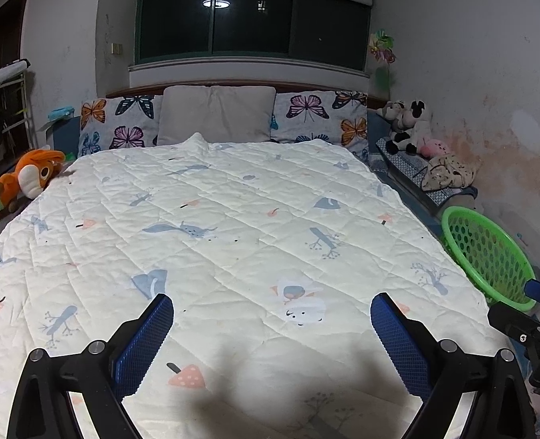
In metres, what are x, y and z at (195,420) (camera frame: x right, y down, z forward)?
(-0.054, 0.144, 0.128)

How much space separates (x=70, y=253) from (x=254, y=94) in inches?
43.87

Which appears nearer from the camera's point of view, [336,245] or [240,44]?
[336,245]

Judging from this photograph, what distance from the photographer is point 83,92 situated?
3.596ft

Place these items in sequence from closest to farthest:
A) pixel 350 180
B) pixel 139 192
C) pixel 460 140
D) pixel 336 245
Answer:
pixel 336 245
pixel 139 192
pixel 350 180
pixel 460 140

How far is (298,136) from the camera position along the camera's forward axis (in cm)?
118.9

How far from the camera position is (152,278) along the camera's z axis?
9.41 inches

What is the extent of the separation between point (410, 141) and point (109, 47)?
2.051m

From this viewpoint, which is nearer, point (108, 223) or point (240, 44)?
point (108, 223)

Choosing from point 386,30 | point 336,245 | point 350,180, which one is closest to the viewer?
point 336,245

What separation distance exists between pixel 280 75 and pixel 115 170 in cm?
174.2

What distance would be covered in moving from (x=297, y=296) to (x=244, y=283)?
56 millimetres

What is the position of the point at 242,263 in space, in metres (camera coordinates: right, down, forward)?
(-0.031, 0.048, 0.271)

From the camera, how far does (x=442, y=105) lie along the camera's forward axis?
1047mm

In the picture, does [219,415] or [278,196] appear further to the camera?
[278,196]

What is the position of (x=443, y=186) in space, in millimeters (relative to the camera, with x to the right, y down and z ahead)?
(777, -153, 896)

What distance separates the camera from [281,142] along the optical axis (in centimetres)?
120.0

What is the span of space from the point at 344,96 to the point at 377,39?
54.7cm

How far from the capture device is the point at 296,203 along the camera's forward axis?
0.383 metres

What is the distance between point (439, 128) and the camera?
1111 mm

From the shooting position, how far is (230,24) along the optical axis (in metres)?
1.565

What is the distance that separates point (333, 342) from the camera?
0.193 m

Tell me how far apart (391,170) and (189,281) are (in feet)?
4.619
